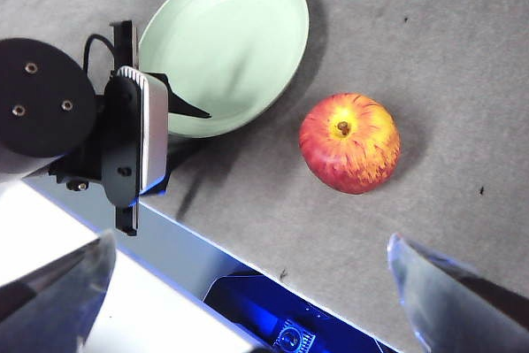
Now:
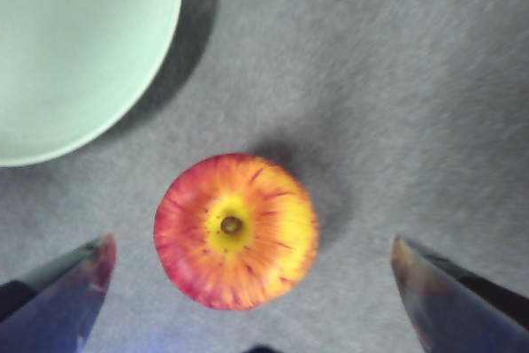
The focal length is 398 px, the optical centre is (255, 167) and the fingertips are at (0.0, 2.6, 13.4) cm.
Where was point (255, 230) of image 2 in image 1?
[358, 123]
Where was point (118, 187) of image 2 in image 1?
[268, 151]
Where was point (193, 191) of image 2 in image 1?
[320, 111]
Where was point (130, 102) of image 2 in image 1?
[279, 92]
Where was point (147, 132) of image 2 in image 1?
[285, 117]
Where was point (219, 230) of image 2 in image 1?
[337, 129]
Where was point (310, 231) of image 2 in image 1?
[392, 126]
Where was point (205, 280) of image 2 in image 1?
[330, 153]
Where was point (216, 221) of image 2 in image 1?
[335, 124]
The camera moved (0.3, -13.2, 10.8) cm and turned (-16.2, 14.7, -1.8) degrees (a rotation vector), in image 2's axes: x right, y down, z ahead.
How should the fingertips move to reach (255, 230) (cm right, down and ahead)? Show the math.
Same point in image 1: (358, 123)
Lens distortion: small
Without the rotation = (358, 123) rotated by (16.2, -14.7, 1.8) degrees = (260, 7)
Disparity in y = 7 - 230 = -223 px
Pixels from centre = 7 - 167 = -160 px
Depth = (focal length * move down - pixels from centre * move ahead) / disparity = (398 * (-13.2) - (-160) * 10.8) / (-223) = (-5253.6 - (-1728)) / (-223) = -3525.6 / (-223) = 15.8 cm
Right of the camera = (x - centre x) * depth / focal length = (255 - 255) * 15.8 / 398 = 0.0 cm
Down from the camera = (y - centre y) * depth / focal length = (230 - 167) * 15.8 / 398 = 2.5 cm
Offset = (right, down, depth) - fingertips = (0.0, 2.5, 15.8) - (0.0, 2.6, 13.4) = (0.0, -0.1, 2.4) cm
If I closed now, would that point be between the fingertips? no
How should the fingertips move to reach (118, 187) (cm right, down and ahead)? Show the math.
Same point in image 1: (268, 151)
Lens distortion: small
Without the rotation = (268, 151) rotated by (16.2, -14.7, 1.8) degrees = (164, 30)
Disparity in y = 30 - 187 = -157 px
Pixels from centre = 30 - 167 = -137 px
Depth = (focal length * move down - pixels from centre * move ahead) / disparity = (398 * (-13.2) - (-137) * 10.8) / (-157) = (-5253.6 - (-1479.6)) / (-157) = -3774 / (-157) = 24.0 cm
Right of the camera = (x - centre x) * depth / focal length = (118 - 255) * 24.0 / 398 = -8.3 cm
Down from the camera = (y - centre y) * depth / focal length = (187 - 167) * 24.0 / 398 = 1.2 cm
Offset = (right, down, depth) - fingertips = (-8.3, 1.2, 24.0) - (0.0, 2.6, 13.4) = (-8.3, -1.4, 10.6) cm
If I closed now, would that point be between the fingertips? no
